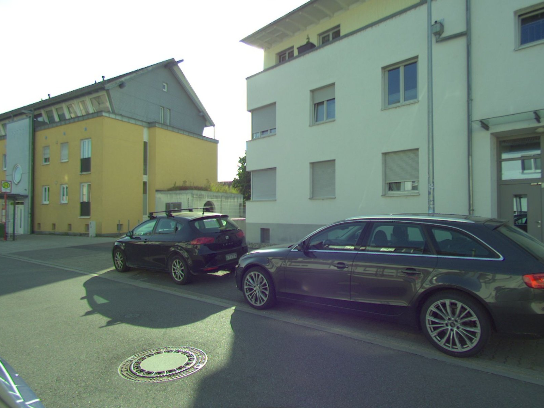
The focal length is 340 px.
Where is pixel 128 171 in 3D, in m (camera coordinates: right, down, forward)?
(-9.62, -2.10, 22.77)

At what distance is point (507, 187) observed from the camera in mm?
9034

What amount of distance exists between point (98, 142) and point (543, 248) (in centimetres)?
2299

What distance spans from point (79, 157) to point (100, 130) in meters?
2.77

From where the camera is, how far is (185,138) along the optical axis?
26.4 m

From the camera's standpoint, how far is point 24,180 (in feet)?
82.3

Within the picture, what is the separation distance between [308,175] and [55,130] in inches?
799

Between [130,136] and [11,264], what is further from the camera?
[130,136]

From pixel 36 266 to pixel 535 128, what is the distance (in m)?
14.2

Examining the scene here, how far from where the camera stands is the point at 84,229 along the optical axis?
22.0 meters

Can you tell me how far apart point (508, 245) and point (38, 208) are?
95.2ft

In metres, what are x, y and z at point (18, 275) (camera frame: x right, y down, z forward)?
(-6.19, 1.71, 8.34)

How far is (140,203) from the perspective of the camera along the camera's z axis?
23.5 m

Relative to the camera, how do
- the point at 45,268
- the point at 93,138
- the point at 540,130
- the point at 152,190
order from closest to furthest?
the point at 540,130
the point at 45,268
the point at 93,138
the point at 152,190

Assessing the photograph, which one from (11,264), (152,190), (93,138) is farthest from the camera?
(152,190)

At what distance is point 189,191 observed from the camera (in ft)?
72.4

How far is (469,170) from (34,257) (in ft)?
46.9

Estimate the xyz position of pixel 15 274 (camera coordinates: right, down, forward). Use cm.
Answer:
(-646, 173, 860)

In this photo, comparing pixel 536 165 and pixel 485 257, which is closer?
pixel 485 257

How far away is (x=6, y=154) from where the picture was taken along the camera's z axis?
2658 centimetres

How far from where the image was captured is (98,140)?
70.1ft

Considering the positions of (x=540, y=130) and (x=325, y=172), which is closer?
(x=540, y=130)

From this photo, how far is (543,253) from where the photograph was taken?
3.23 m
